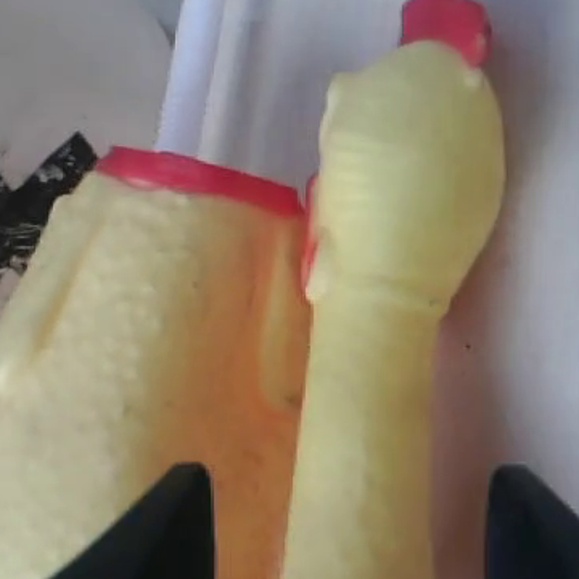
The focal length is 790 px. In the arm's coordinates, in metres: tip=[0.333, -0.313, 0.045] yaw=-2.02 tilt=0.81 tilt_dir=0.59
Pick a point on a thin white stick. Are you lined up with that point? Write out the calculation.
Thin white stick: at (197, 36)
Spot straight below the gripper: (555, 466)
Offset right in the image ≈ -0.101 m
Offset up in the image ≈ 0.111 m
Image right, in the arm's axes = (cos(yaw), sin(yaw)) = (cos(-2.02), sin(-2.02)) = (-0.434, -0.901)
Image up, in the arm's axes = (-sin(yaw), cos(yaw)) = (0.901, -0.434)
Move = offset right × image right + offset up × image up = -0.101 × (-0.434, -0.901) + 0.111 × (0.901, -0.434) = (0.144, 0.043) m
Target = tip + move = (0.333, -0.313) + (0.144, 0.043) = (0.477, -0.270) m
Distance to move = √(0.144² + 0.043²) = 0.150 m
Lined up (within 0.02 m)? 0.150 ≥ 0.02, so no
